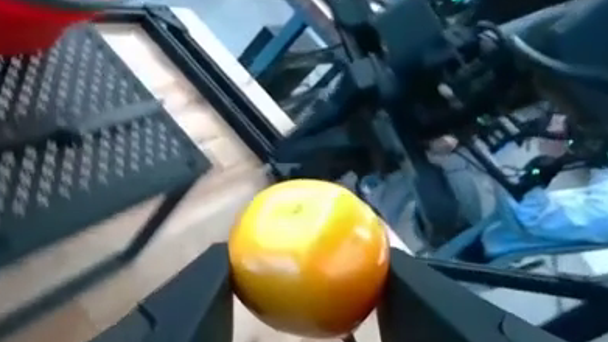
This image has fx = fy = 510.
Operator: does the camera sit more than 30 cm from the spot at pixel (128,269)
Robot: Yes.
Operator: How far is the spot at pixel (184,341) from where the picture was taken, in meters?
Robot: 0.06 m.
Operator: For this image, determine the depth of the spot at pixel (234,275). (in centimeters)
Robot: 9 cm.
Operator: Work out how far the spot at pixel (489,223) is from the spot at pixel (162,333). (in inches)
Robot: 88 in.
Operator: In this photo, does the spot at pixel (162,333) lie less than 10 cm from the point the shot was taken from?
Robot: Yes.
